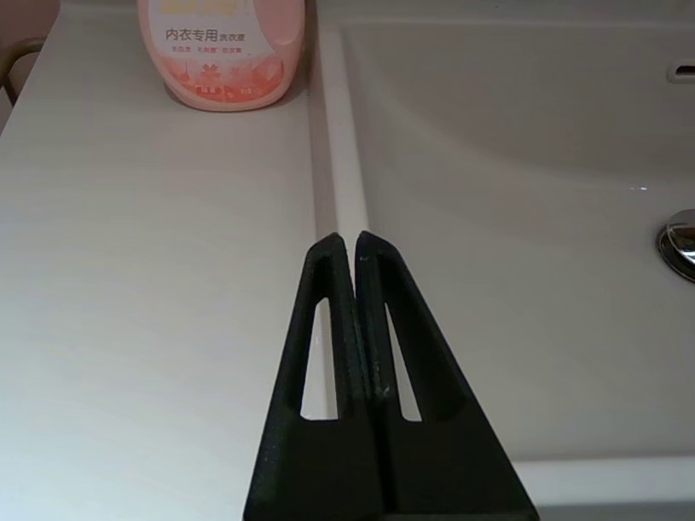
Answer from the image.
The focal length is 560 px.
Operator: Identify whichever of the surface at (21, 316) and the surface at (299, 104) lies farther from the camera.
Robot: The more distant is the surface at (299, 104).
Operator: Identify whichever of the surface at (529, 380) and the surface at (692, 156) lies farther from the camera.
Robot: The more distant is the surface at (692, 156).
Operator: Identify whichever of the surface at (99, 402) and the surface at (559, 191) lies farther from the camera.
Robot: The more distant is the surface at (559, 191).
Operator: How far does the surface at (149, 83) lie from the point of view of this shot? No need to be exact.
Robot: It's 0.46m away.
